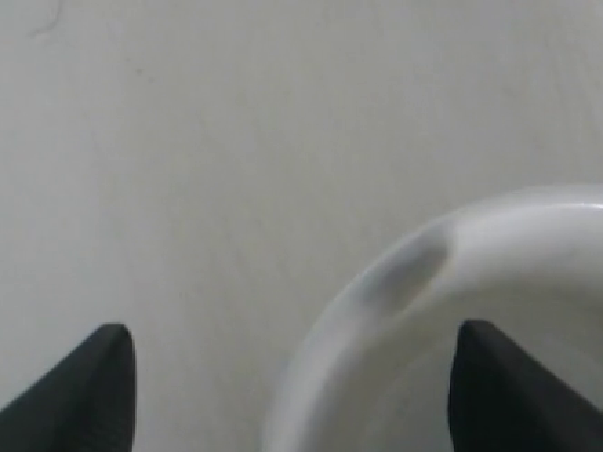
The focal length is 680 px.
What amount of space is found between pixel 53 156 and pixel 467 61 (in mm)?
114

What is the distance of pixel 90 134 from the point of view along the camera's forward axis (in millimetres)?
176

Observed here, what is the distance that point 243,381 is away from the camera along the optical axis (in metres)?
0.165

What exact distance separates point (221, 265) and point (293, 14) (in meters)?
0.073

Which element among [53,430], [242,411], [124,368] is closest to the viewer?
[53,430]

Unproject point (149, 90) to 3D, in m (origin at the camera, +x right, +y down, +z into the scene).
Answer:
(-0.041, -0.036, 0.180)

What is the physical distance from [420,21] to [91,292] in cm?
11.5

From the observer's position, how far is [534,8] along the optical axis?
0.193 meters

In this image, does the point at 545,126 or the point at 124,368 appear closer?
the point at 124,368

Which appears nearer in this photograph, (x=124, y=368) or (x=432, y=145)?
(x=124, y=368)

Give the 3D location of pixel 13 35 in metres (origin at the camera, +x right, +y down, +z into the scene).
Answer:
(-0.077, -0.051, 0.181)

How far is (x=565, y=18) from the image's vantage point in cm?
19.3

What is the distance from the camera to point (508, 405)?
0.310ft

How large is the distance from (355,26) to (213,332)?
9.2 cm

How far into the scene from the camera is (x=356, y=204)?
0.177 metres

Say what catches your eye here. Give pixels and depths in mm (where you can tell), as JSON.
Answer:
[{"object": "white bowl", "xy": [411, 261]}, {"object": "bare table", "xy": [135, 95], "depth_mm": 180}]

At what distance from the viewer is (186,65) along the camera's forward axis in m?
0.182

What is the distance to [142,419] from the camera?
162 mm
